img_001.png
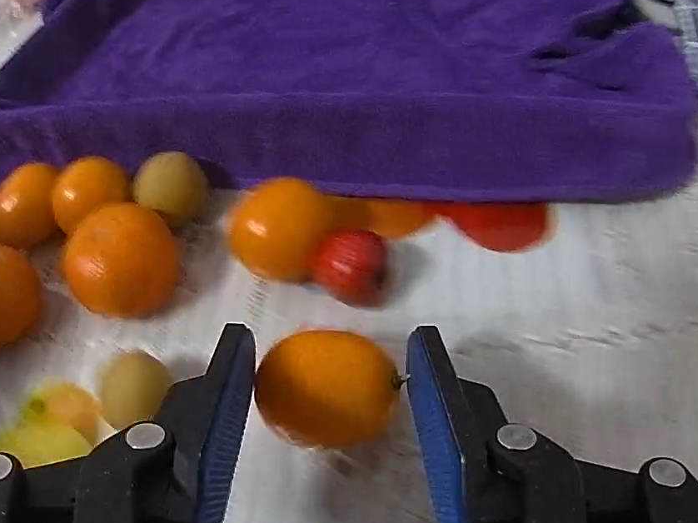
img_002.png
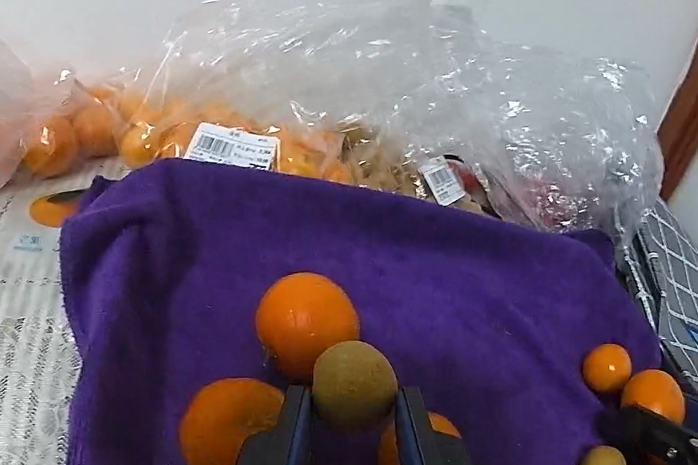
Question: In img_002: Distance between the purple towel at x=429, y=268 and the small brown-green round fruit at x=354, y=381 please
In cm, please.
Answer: The Euclidean distance from the purple towel at x=429, y=268 to the small brown-green round fruit at x=354, y=381 measures 16.2 centimeters.

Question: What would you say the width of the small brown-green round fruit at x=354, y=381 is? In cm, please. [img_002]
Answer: The width of the small brown-green round fruit at x=354, y=381 is 2.4 centimeters.

